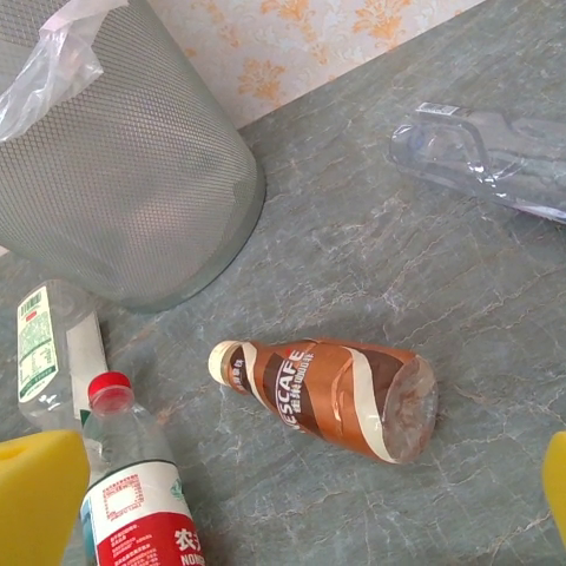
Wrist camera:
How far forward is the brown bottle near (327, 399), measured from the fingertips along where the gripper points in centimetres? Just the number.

12.0

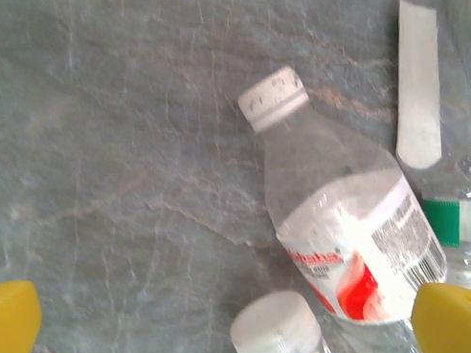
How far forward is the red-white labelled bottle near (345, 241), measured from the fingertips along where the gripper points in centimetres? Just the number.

6.1

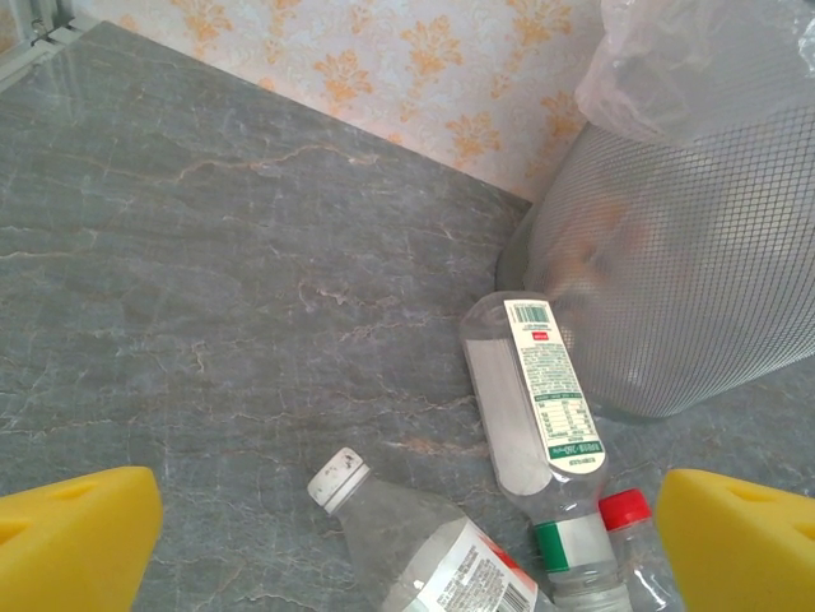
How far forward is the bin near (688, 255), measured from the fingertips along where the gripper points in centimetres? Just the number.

20.3

